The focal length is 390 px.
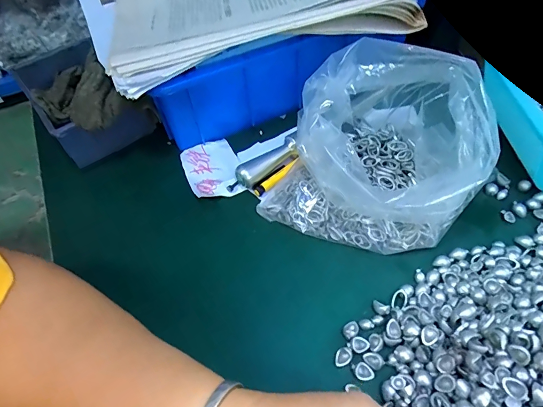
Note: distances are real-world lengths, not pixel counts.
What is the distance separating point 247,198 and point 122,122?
0.458ft

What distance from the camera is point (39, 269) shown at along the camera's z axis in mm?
246

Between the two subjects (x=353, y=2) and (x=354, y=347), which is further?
(x=353, y=2)

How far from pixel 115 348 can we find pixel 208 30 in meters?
0.255

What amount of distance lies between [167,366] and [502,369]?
18.4 centimetres

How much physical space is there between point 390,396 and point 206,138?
273 millimetres

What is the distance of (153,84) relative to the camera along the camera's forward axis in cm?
31.5

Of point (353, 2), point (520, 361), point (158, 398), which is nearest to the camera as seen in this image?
point (158, 398)

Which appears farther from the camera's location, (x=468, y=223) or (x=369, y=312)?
(x=468, y=223)

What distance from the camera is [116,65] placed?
1.020 ft

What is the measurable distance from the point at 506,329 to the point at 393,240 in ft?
0.314

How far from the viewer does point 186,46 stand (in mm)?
319

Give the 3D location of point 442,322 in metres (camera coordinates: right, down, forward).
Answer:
(0.110, 0.077, 0.248)

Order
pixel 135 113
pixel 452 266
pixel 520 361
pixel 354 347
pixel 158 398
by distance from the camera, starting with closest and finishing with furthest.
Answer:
pixel 158 398, pixel 520 361, pixel 354 347, pixel 452 266, pixel 135 113

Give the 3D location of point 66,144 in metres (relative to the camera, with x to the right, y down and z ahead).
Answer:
(-0.190, -0.055, 0.357)

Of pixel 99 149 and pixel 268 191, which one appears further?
pixel 99 149

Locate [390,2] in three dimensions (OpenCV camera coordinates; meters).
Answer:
(0.100, -0.168, 0.321)

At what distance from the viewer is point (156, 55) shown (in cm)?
31.6

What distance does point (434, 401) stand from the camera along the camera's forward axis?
224 millimetres

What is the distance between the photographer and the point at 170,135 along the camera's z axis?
1.259 ft

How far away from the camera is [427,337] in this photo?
243mm

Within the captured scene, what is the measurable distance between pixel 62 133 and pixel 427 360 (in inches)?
13.52

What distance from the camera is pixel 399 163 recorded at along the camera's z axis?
324 millimetres
